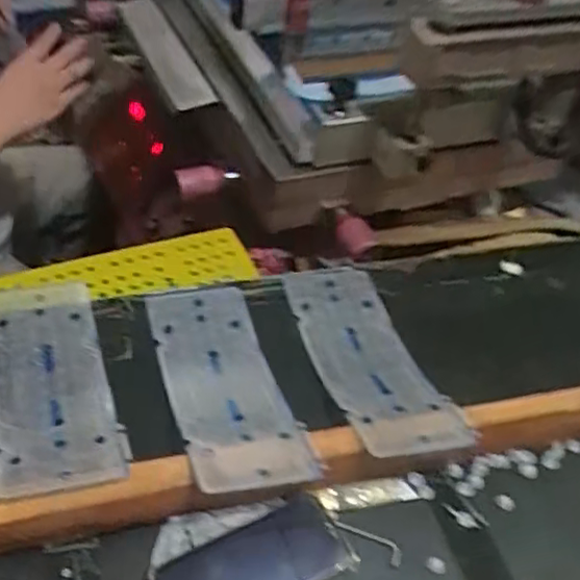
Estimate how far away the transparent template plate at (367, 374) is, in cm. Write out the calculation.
Endpoints: (306, 271), (429, 454)
True size ≈ 23.2 cm
Size in the image = sqrt((429 - 306)^2 + (454 - 271)^2) = 220 px
Focal length ≈ 660 px
Distance from the camera = focal length * true size / size in the image = 660 * 23.2 / 220 = 69.6 cm
